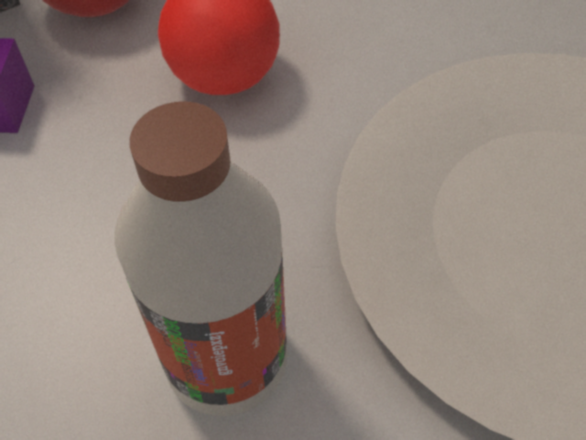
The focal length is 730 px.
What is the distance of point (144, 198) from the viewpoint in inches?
9.45

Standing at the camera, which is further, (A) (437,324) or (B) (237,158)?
(B) (237,158)

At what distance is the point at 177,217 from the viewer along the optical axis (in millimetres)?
235

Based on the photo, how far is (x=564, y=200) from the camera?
408 mm

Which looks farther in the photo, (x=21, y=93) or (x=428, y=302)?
(x=21, y=93)

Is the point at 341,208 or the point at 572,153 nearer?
the point at 341,208

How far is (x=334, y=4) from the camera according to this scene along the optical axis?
19.99 inches

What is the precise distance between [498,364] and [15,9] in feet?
1.293

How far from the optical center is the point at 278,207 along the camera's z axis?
1.353 feet

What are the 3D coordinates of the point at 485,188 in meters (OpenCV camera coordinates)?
(0.108, -0.018, 0.413)

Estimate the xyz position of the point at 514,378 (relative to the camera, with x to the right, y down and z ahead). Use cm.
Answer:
(10.3, 7.4, 34.3)

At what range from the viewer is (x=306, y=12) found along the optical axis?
1.651 ft

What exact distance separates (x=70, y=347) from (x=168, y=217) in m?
0.162

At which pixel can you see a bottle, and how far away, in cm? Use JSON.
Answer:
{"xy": [204, 261], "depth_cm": 24.4}

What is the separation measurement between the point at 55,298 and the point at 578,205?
286 mm

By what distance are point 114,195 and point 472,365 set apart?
21.6cm

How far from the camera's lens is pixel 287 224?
15.99 inches

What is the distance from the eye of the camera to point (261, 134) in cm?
44.3
